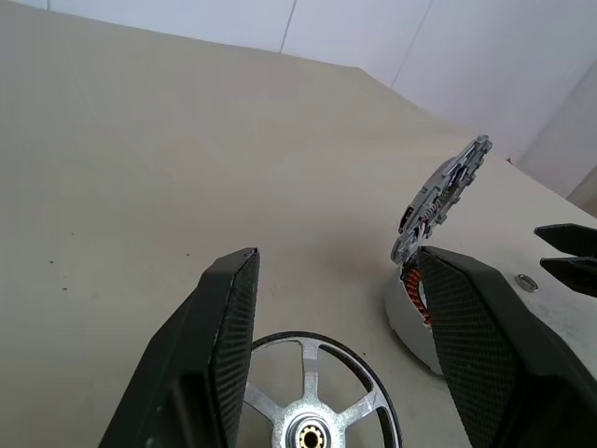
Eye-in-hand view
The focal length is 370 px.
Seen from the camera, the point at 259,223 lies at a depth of twenty-seven centimetres.
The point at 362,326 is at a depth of twenty-three centimetres.
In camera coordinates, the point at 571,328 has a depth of thirty centimetres.
